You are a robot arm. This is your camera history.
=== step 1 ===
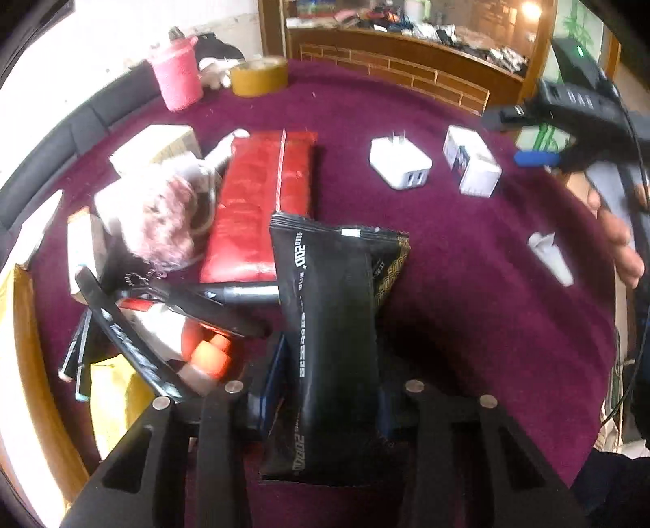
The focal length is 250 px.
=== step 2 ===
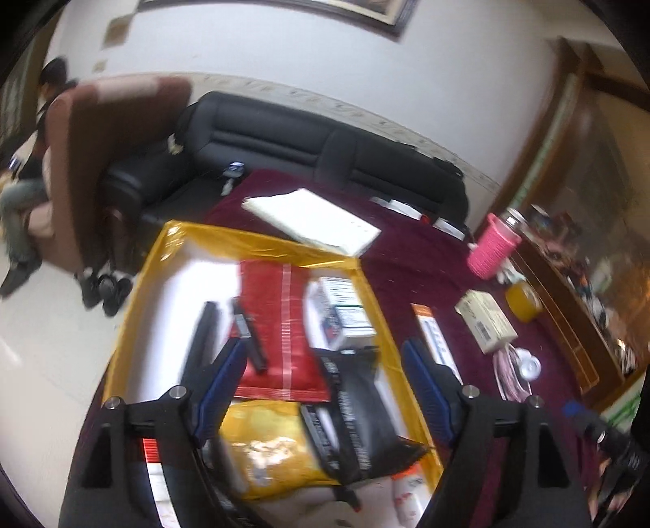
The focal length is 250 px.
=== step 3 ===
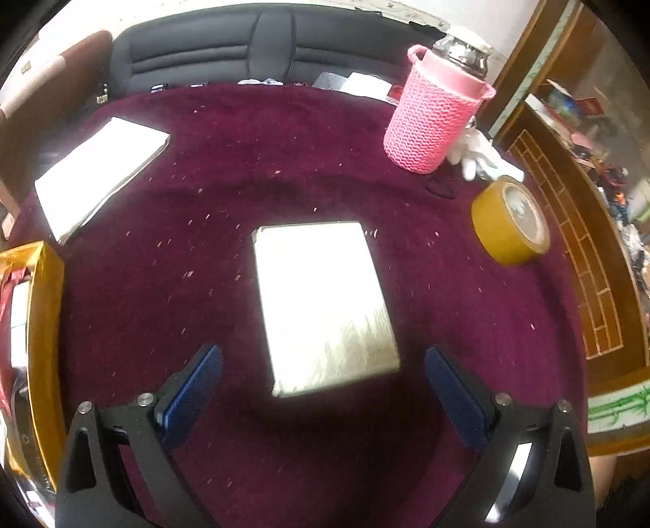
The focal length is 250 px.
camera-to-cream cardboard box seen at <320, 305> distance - 14.5 centimetres
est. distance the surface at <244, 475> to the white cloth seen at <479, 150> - 43.4 centimetres
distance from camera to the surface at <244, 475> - 12.5 centimetres
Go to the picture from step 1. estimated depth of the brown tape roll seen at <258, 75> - 32.8 centimetres
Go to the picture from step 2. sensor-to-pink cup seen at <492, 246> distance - 48.1 centimetres
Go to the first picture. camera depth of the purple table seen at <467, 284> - 15.5 centimetres
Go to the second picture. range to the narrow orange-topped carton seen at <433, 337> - 28.7 centimetres
